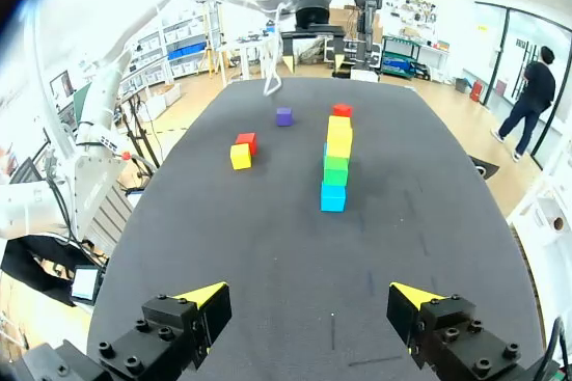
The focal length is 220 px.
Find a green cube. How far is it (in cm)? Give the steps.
Location: (334, 165)
Edges: (335, 185), (336, 157)
Span in pixels = √((336 - 335)² + (185 - 157)²) = 28 px
Actual span ≈ 3.6 cm
Depth = focal length × actual span / span in pixels = 220 × 3.6 / 28 = 28.3 cm
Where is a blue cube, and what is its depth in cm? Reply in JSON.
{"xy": [332, 201], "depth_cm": 28.9}
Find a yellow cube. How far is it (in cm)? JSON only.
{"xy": [240, 152], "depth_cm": 33.6}
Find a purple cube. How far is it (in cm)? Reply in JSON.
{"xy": [283, 113], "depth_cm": 42.6}
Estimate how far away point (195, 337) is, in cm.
6.3
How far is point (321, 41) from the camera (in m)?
3.12
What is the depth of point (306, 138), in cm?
41.6
